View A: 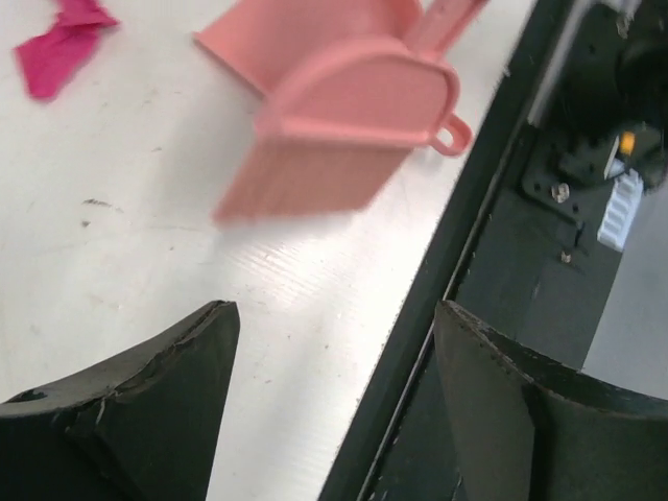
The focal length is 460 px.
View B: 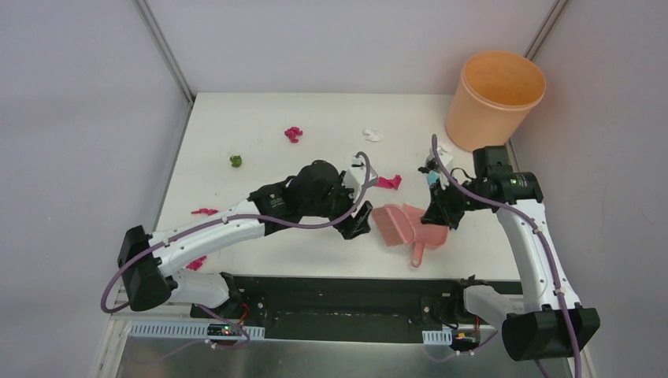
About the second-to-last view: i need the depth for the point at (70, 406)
approximately 64 mm
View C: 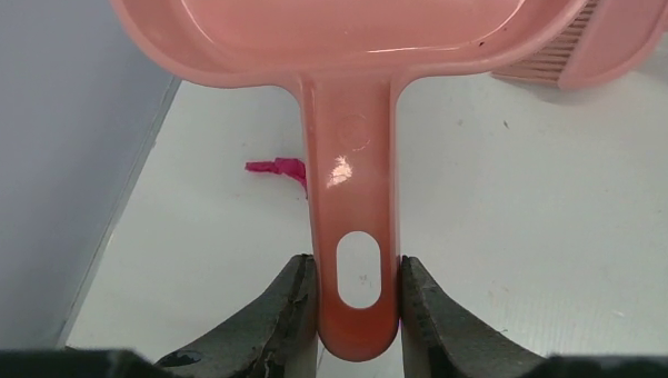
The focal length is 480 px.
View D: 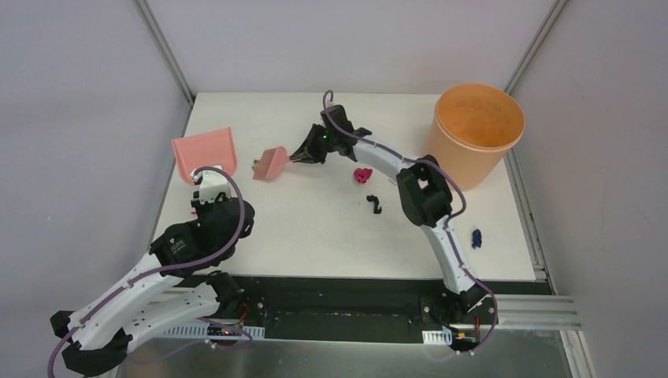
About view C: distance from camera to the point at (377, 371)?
approximately 338 mm
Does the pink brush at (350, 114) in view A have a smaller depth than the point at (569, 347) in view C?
yes
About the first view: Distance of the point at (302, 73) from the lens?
approximately 185 mm
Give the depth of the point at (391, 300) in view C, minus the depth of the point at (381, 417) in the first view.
-220 mm
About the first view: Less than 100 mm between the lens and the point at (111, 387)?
yes
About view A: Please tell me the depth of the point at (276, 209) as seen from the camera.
approximately 261 mm
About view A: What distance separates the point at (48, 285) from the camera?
approximately 308 mm
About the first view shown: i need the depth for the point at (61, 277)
approximately 310 mm
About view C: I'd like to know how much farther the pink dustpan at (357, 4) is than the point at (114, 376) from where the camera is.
approximately 116 mm
